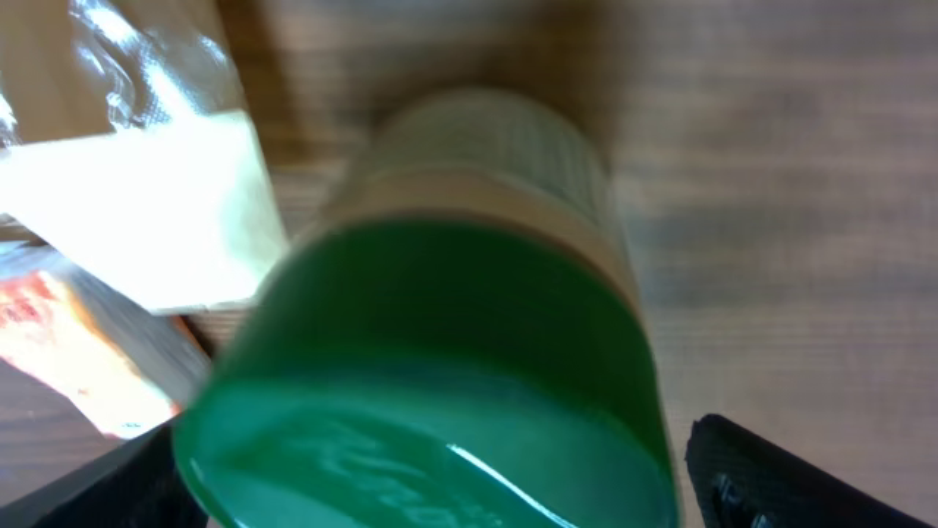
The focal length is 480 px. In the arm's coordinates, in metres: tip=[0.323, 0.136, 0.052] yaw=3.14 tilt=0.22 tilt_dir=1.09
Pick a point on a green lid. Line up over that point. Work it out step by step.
Green lid: at (431, 395)
Where the gripper would land: (486, 263)
Gap right in the picture ~ 0.000 m
Gap up in the picture ~ 0.043 m (measured parallel to the ground, though from here the point appears below the landing spot)
Picture right, in the arm's axes = (cos(yaw), sin(yaw)) = (cos(3.14), sin(3.14)) = (-1.000, 0.002)
Picture up, in the arm's axes = (-sin(yaw), cos(yaw)) = (-0.002, -1.000)
Move = gap right * picture right + gap up * picture up = 0.000 * (-1.000, 0.002) + 0.043 * (-0.002, -1.000) = (0.000, -0.043) m
Goal = tip + move = (0.323, 0.136) + (0.000, -0.043) = (0.323, 0.093) m
Length of the move = sqrt(0.000**2 + (-0.043)**2) = 0.043 m
Lined up already (within 0.02 m)? 0.043 >= 0.02, so no
